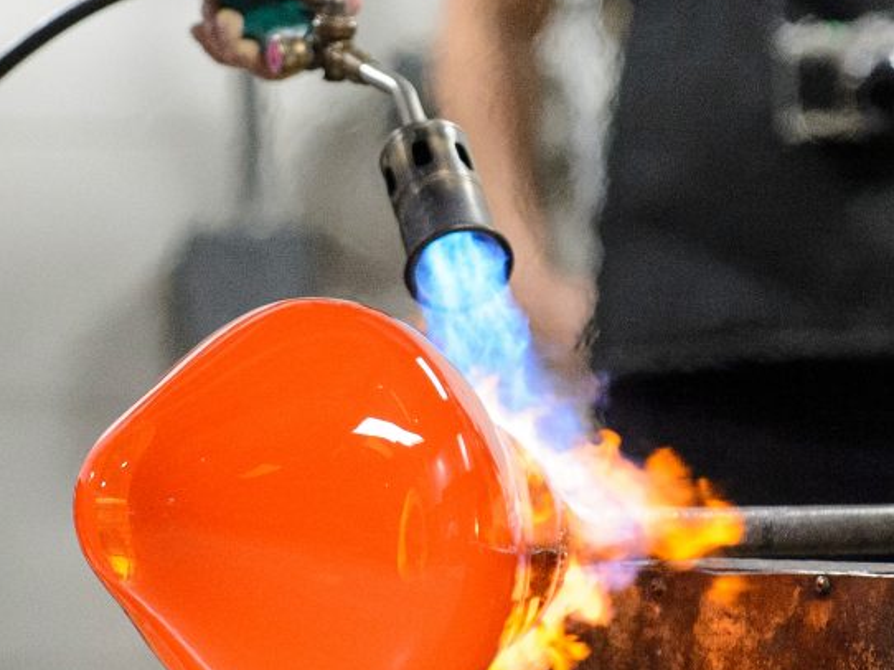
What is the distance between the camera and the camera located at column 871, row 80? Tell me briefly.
The camera located at column 871, row 80 is at a depth of 1.98 meters.
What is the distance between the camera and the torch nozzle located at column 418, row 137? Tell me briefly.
The torch nozzle located at column 418, row 137 is at a depth of 1.51 meters.
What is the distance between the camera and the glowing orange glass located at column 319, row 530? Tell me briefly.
The glowing orange glass located at column 319, row 530 is at a depth of 1.32 meters.
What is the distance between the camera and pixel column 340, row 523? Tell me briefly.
Pixel column 340, row 523 is at a depth of 1.32 meters.
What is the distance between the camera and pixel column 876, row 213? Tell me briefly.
Pixel column 876, row 213 is at a depth of 2.01 meters.
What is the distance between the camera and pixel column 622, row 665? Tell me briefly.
Pixel column 622, row 665 is at a depth of 1.54 meters.
